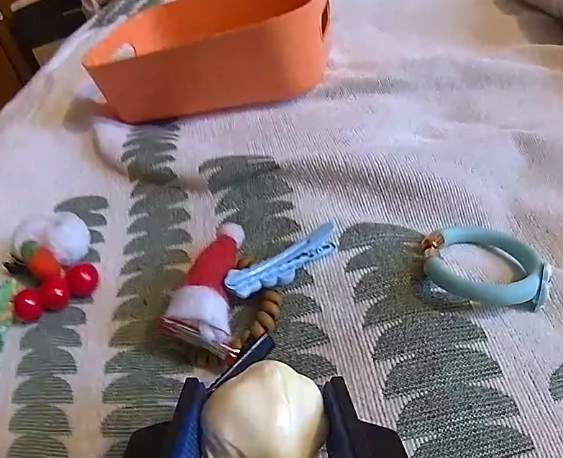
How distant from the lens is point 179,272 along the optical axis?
238 millimetres

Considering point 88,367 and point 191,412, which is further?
point 88,367

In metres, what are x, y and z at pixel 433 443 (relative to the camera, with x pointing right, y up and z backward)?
(0.053, -0.072, -0.134)

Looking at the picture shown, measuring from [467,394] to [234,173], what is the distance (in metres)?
0.175

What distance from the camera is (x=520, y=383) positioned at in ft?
0.472

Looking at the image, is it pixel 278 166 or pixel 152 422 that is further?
pixel 278 166

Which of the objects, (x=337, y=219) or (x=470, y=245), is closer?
(x=470, y=245)

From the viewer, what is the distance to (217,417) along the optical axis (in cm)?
9.5

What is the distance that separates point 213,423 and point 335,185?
0.548 feet

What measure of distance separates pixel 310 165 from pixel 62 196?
0.190 metres

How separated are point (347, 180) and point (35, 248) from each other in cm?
18.0

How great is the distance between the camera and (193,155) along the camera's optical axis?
0.283 meters

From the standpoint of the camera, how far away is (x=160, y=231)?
0.875 feet

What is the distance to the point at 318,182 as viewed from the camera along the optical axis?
0.244 metres

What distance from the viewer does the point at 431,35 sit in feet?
1.249

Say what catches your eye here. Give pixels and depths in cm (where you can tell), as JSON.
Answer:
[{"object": "blue clip", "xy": [285, 261], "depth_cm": 20.0}, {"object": "cream shell-shaped clip", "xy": [267, 430], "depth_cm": 9.1}, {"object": "Santa-hat hair tie", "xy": [209, 286]}, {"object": "teal bracelet", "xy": [486, 268]}, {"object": "white pompom", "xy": [70, 235], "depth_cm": 24.1}]

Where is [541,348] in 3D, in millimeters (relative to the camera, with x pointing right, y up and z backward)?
(106, -45, -153)

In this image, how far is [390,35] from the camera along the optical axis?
0.384m
